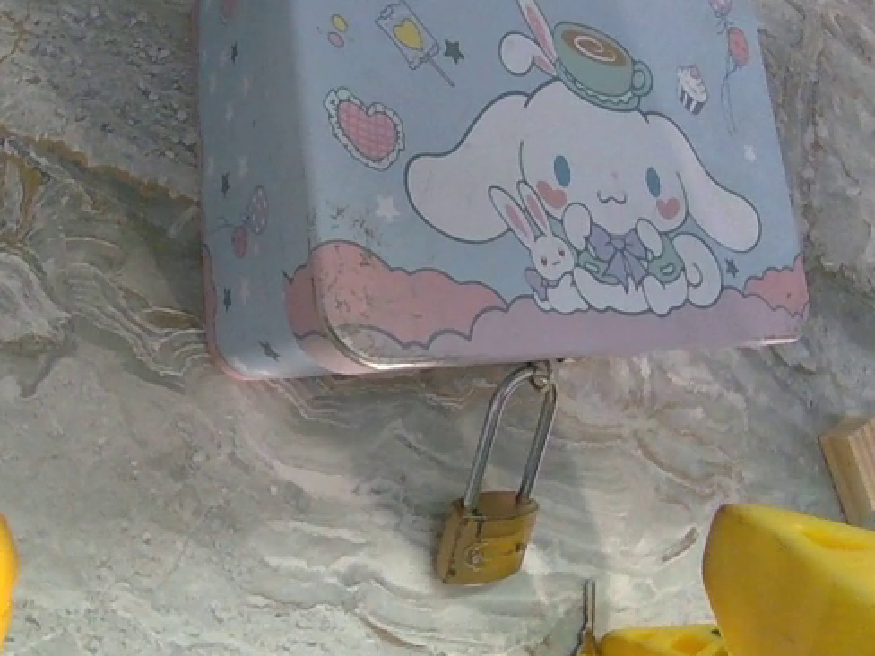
Judging by the camera image, is 'the gripper is not to the left of the tan wooden block at pixel column 861, row 466' false or true? Format: JSON Answer: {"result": "false"}
Of the two upright gridlines in a rule-of-thirds overlay, which one, left or right, is more distant from the tan wooden block at pixel column 861, row 466? Format: JSON Answer: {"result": "left"}
